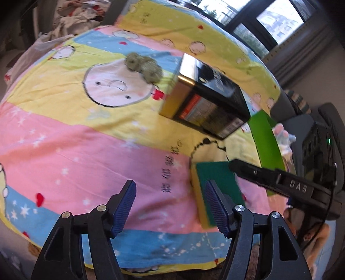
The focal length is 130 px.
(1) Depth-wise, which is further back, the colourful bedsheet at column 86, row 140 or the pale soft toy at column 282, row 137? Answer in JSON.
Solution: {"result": "pale soft toy"}
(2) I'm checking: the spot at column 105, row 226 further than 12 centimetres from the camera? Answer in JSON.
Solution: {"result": false}
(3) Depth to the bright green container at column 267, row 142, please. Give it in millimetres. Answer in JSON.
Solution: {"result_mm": 317}
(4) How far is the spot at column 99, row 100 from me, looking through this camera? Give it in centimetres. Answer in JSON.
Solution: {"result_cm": 18.8}
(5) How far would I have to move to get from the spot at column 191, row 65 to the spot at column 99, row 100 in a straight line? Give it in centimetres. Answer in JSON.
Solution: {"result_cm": 17.0}
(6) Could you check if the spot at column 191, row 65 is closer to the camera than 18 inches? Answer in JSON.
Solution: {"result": true}
